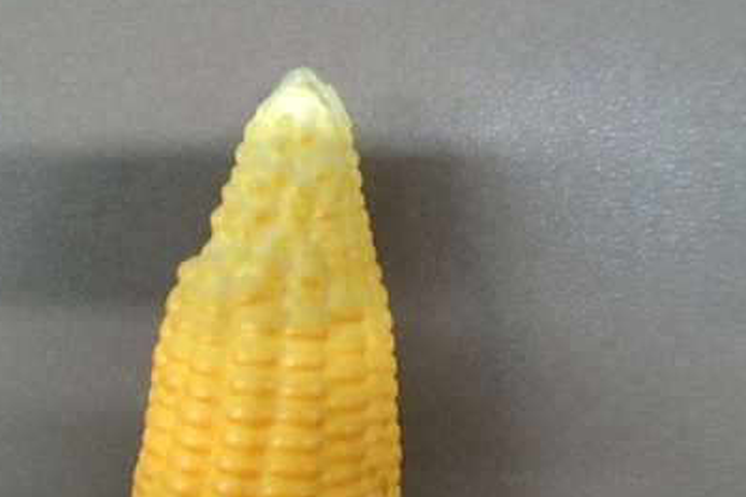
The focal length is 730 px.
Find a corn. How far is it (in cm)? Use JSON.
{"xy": [268, 426], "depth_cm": 10.7}
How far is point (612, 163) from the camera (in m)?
0.136
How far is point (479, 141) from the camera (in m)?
0.137
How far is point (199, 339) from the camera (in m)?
0.110
